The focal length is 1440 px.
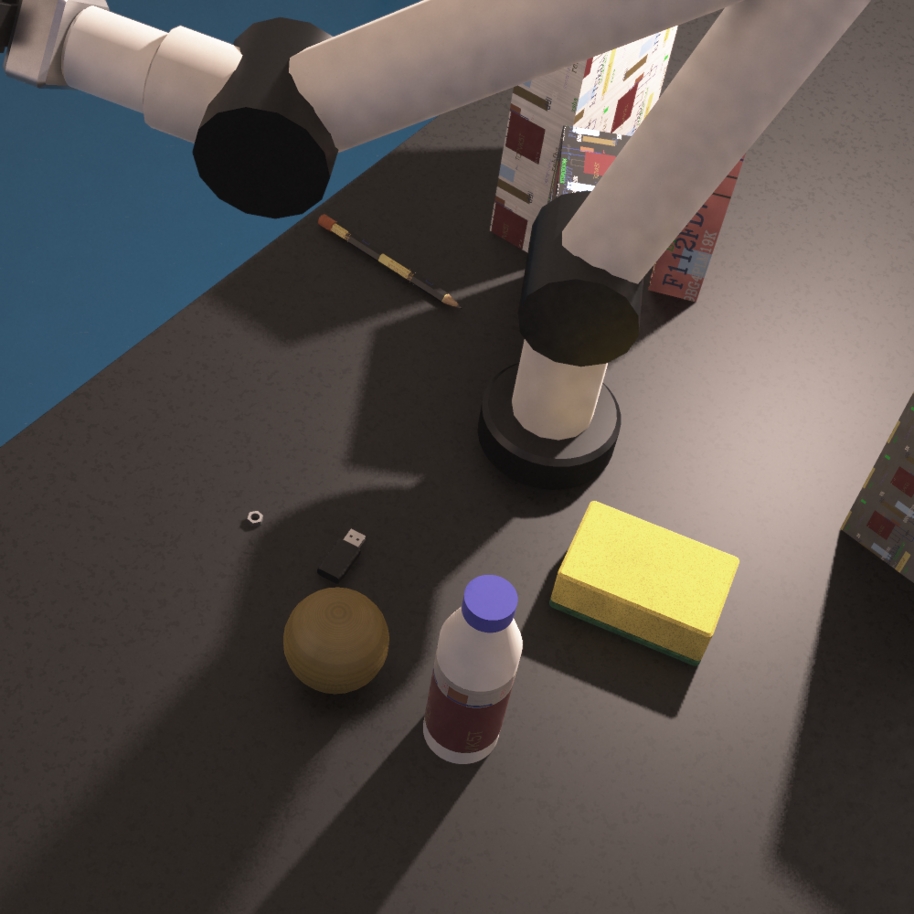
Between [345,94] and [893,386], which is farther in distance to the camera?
[893,386]

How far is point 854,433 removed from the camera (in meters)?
1.11

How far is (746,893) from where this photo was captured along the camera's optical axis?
870 millimetres

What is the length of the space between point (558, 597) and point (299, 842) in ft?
0.78

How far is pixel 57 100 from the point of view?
228.8 cm

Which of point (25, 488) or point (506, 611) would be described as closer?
point (506, 611)

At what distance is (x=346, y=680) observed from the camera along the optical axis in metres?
0.89

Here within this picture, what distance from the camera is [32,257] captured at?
206.8cm

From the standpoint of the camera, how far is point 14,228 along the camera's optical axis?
2.10 meters

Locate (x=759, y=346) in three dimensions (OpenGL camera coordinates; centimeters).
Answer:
(24.4, 8.9, -116.1)

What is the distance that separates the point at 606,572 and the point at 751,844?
0.19m

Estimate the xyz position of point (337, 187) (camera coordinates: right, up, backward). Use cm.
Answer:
(-18.4, 41.6, -222.9)

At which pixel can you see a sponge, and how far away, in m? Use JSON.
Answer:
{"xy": [644, 582], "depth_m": 0.956}

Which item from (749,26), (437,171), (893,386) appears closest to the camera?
(749,26)

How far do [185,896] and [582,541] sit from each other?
1.117 ft

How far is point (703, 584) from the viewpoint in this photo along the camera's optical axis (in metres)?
0.96

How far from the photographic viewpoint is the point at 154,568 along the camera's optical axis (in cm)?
97.0

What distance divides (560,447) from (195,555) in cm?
26.7

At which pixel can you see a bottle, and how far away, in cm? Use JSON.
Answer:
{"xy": [473, 673], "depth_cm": 81.9}
